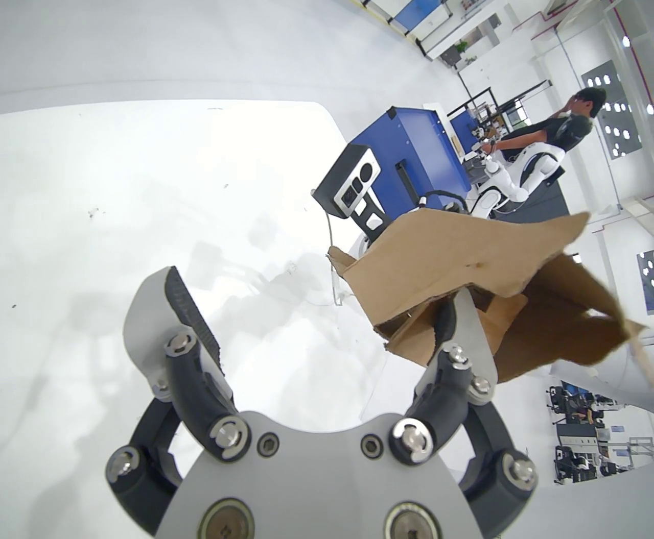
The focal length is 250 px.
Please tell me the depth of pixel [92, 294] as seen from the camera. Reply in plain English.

Pixel [92, 294] sits 23 cm from the camera.

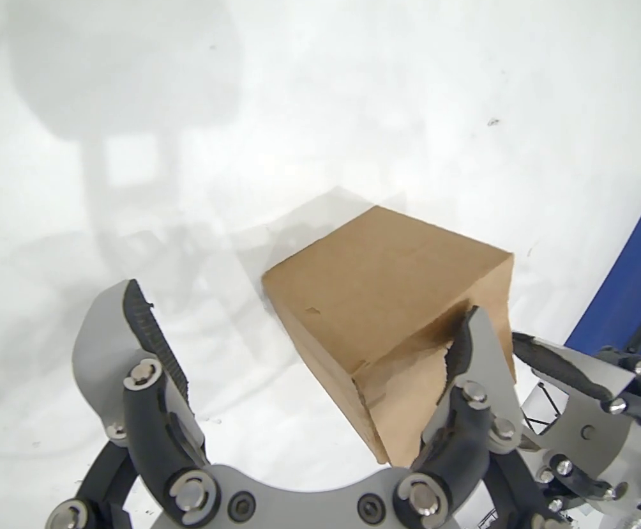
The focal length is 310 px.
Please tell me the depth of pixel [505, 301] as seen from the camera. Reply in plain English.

Pixel [505, 301] sits 13 cm from the camera.

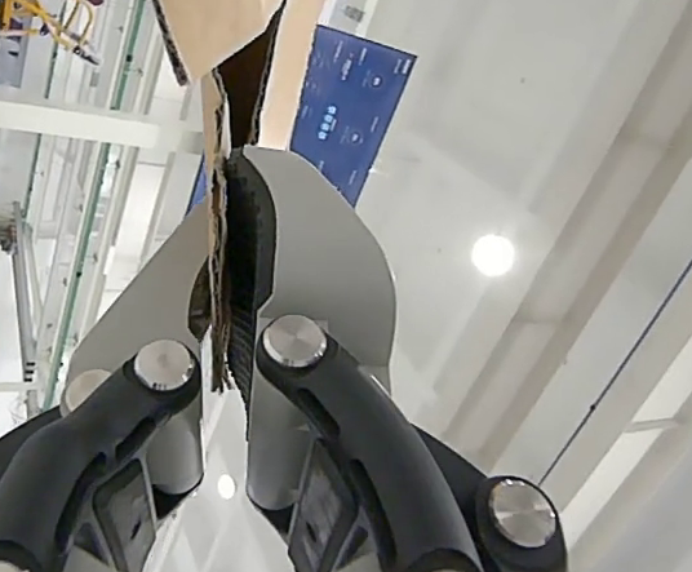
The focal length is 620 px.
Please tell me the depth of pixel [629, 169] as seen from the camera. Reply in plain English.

Pixel [629, 169] sits 435 cm from the camera.

